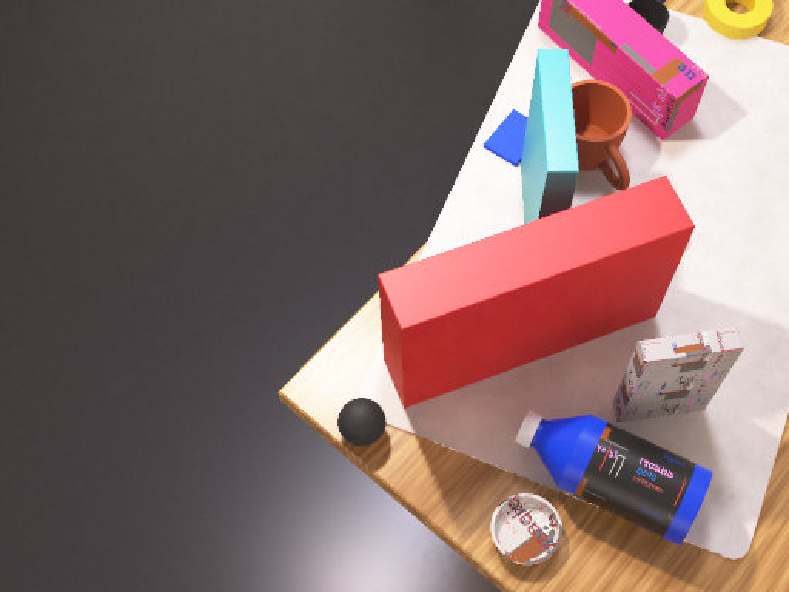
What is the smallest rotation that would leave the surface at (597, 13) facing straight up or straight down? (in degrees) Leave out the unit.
1
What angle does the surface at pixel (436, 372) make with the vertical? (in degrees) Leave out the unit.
0
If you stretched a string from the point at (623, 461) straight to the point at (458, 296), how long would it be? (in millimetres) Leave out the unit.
199
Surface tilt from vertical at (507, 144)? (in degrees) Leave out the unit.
90
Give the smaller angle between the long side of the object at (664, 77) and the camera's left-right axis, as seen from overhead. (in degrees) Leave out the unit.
51
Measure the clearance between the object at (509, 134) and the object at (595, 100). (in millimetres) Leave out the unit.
11
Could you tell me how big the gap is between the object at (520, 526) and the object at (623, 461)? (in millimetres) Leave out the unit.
15
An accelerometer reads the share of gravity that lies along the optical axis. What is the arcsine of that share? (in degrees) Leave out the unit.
64
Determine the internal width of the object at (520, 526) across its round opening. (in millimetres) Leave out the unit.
55
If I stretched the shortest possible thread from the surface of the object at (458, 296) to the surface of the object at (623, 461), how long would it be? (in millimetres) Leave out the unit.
54
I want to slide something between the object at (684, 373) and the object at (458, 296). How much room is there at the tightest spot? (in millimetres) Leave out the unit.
63
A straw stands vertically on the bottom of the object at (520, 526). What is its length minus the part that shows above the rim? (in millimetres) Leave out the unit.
13
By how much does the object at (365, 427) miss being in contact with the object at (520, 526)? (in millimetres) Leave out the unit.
117
